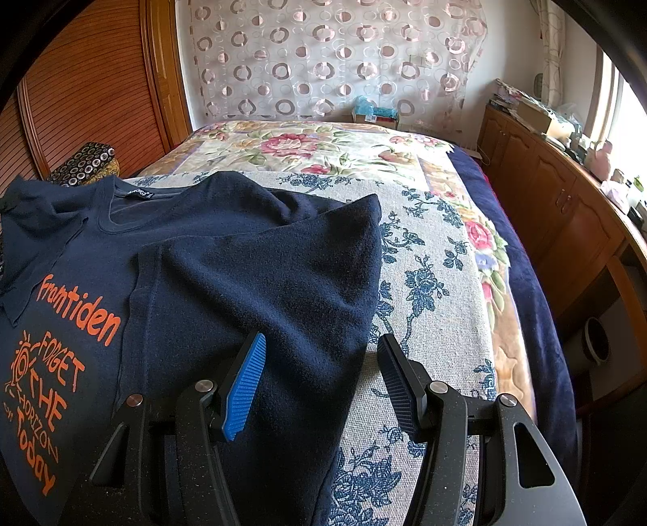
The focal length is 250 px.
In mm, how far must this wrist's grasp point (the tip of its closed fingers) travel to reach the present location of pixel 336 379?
22

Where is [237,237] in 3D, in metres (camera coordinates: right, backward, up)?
(-0.058, -0.166, 0.027)

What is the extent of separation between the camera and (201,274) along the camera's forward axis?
14.3 centimetres

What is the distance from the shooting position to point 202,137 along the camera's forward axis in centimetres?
97.6

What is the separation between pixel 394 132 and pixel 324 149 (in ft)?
1.395

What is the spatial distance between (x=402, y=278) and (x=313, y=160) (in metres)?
0.760

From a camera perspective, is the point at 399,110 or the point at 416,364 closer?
the point at 416,364

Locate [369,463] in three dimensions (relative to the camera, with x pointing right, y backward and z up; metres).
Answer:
(0.022, -0.093, -0.087)

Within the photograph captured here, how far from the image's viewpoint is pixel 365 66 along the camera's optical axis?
1250mm

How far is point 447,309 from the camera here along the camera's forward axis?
0.146 meters

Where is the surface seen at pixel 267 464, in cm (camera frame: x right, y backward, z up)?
(-2.5, -8.8, -8.4)

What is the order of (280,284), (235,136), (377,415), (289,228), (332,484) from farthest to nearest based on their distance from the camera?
(235,136), (289,228), (280,284), (377,415), (332,484)

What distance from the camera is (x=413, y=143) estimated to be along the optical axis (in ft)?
3.149

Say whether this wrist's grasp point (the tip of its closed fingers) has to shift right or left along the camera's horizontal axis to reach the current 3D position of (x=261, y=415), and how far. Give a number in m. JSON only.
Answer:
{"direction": "left", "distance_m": 0.029}

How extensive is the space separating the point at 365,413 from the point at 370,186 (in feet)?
0.662

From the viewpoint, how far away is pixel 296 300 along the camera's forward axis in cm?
13.7

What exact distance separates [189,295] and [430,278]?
0.156 m

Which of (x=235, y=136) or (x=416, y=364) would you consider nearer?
(x=416, y=364)

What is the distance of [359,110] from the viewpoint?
55.54 inches

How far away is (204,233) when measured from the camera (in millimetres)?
174

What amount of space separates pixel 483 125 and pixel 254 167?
1.714m

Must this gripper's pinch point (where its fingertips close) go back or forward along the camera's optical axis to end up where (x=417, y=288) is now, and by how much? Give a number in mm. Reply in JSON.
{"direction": "forward", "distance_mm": 27}

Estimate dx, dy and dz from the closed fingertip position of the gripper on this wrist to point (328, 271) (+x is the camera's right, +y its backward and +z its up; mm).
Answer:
(3, -20, 40)

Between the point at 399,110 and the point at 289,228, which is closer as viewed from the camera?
the point at 289,228

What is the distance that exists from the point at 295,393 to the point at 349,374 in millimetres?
27

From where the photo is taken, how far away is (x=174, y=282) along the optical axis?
142 millimetres

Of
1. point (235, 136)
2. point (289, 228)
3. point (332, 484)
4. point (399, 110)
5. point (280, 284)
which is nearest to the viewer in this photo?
point (332, 484)
